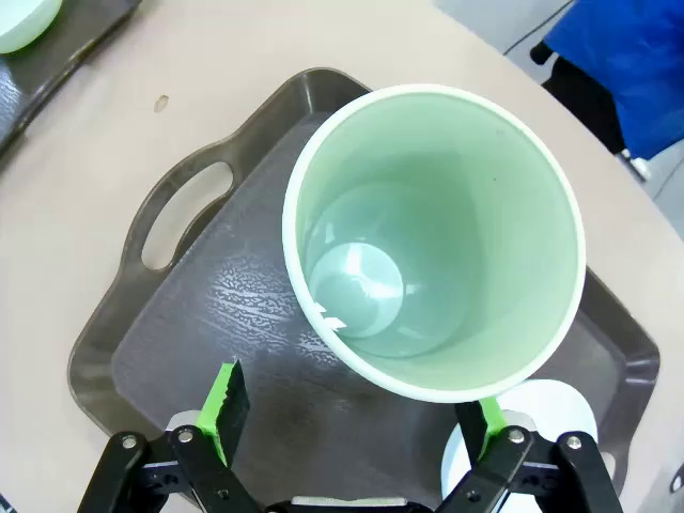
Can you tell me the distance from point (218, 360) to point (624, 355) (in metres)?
0.331

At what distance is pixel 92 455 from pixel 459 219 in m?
0.284

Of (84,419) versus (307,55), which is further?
(307,55)

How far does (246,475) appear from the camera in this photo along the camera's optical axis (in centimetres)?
22.4

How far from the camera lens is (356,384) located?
0.244 m

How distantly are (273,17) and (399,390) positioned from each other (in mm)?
326

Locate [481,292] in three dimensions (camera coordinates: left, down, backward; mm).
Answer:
(-54, 11, -148)

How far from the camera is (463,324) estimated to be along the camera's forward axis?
15.1 centimetres

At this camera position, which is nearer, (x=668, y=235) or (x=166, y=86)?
(x=166, y=86)

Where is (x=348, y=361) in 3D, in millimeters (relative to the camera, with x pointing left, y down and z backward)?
(-1, 23, -89)

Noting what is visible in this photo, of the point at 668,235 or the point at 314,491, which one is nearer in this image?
the point at 314,491

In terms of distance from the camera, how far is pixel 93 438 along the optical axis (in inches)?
8.51

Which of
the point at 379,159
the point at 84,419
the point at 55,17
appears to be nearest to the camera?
the point at 379,159

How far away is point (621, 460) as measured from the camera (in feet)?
0.776

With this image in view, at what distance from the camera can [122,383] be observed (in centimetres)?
22.3

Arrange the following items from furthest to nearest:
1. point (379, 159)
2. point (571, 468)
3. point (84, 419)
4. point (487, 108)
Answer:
point (84, 419) → point (379, 159) → point (487, 108) → point (571, 468)

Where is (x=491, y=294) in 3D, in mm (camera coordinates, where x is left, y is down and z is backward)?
(-55, 11, -141)

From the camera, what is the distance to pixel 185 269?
241 mm

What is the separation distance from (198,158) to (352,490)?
0.782ft

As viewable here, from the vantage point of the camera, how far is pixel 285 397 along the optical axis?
237 mm

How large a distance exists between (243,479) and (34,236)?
23.9 cm

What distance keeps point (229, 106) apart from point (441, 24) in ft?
0.696

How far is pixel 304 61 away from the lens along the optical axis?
0.283 metres
